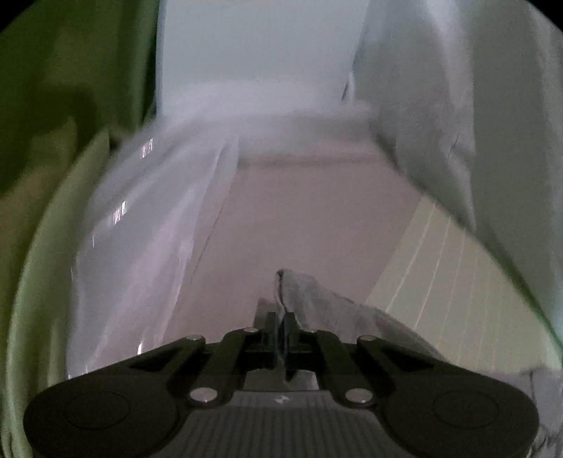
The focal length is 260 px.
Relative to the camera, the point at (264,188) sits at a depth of 28.5 cm.
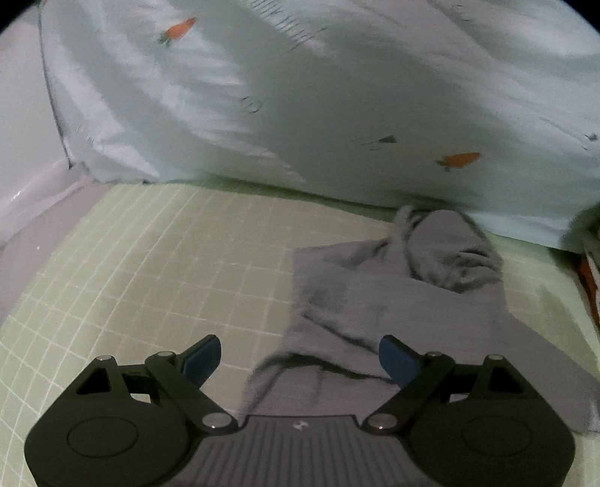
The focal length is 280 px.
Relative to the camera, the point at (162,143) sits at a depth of 43.9 cm.
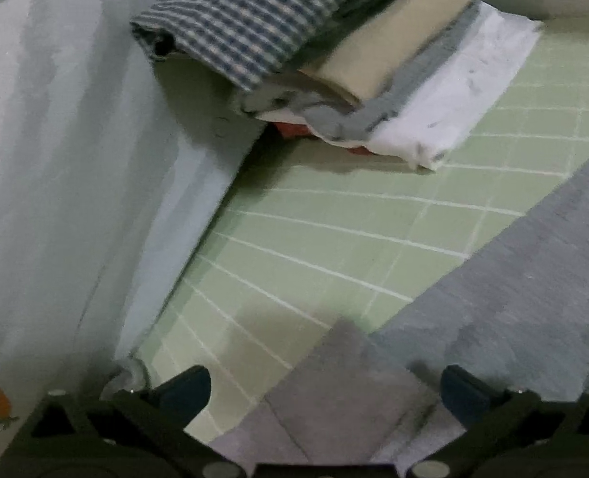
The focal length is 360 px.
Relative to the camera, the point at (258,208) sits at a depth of 43.2 cm.
